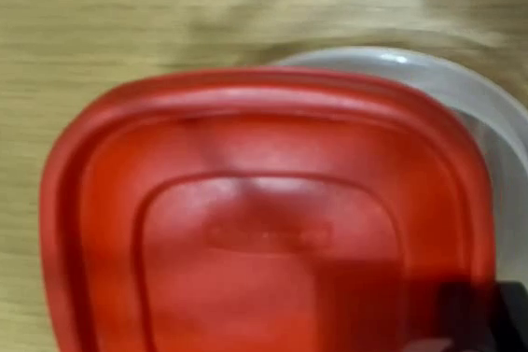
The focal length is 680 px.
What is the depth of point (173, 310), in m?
0.181
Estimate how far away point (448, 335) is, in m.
0.142
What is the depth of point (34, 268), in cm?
30.8
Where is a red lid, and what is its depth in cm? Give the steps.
Position in the image: (265, 194)
Edge pixels: (52, 320), (463, 128)
Size in the image = √((463 − 52)² + (320 − 128)²) = 454 px
True size ≈ 11.7 cm
Depth = focal length × true size / size in the image = 680 × 11.7 / 454 = 17.5 cm
